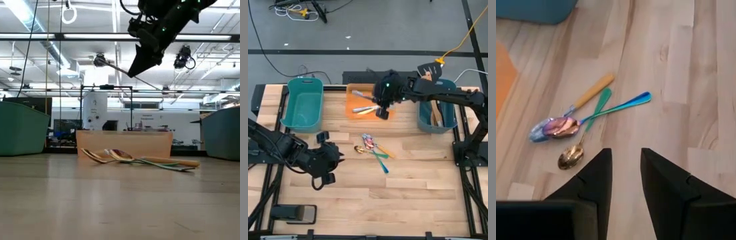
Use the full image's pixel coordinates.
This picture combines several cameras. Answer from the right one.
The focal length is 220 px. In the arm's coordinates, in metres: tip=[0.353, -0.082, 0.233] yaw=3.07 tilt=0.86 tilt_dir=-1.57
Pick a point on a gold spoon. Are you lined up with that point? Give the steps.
Gold spoon: at (570, 158)
Going straight down, the gripper lands at: (628, 214)
Error right in the picture ≈ -0.088 m
Error up in the picture ≈ 0.081 m
Picture right, in the arm's axes = (cos(yaw), sin(yaw)) = (cos(3.07), sin(3.07)) = (-0.997, 0.072)
Picture up, in the arm's axes = (-sin(yaw), cos(yaw)) = (-0.072, -0.997)
Move = error right * picture right + error up * picture up = -0.088 * (-0.997, 0.072) + 0.081 * (-0.072, -0.997) = (0.082, -0.087) m
New position = tip + move = (0.353, -0.082) + (0.082, -0.087) = (0.435, -0.169) m
Length of the move = sqrt(0.082^2 + (-0.087)^2) = 0.120 m
Lined up (within 0.02 m)? 0.120 >= 0.02, so no
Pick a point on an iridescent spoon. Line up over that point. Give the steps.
Iridescent spoon: at (567, 125)
Going straight down, the gripper lands at: (628, 214)
Error right in the picture ≈ -0.096 m
Error up in the picture ≈ 0.137 m
Picture right, in the arm's axes = (cos(yaw), sin(yaw)) = (cos(3.07), sin(3.07)) = (-0.997, 0.072)
Picture up, in the arm's axes = (-sin(yaw), cos(yaw)) = (-0.072, -0.997)
Move = error right * picture right + error up * picture up = -0.096 * (-0.997, 0.072) + 0.137 * (-0.072, -0.997) = (0.086, -0.144) m
New position = tip + move = (0.353, -0.082) + (0.086, -0.144) = (0.439, -0.226) m
Length of the move = sqrt(0.086^2 + (-0.144)^2) = 0.168 m
Already lined up (within 0.02 m)? 0.168 >= 0.02, so no
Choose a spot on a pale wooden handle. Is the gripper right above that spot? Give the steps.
Pale wooden handle: at (591, 93)
Going straight down, the gripper lands at: (628, 214)
Error right in the picture ≈ -0.058 m
Error up in the picture ≈ 0.209 m
Picture right, in the arm's axes = (cos(yaw), sin(yaw)) = (cos(3.07), sin(3.07)) = (-0.997, 0.072)
Picture up, in the arm's axes = (-sin(yaw), cos(yaw)) = (-0.072, -0.997)
Move = error right * picture right + error up * picture up = -0.058 * (-0.997, 0.072) + 0.209 * (-0.072, -0.997) = (0.043, -0.213) m
New position = tip + move = (0.353, -0.082) + (0.043, -0.213) = (0.396, -0.295) m
Length of the move = sqrt(0.043^2 + (-0.213)^2) = 0.217 m
Lined up (within 0.02 m)? 0.217 >= 0.02, so no
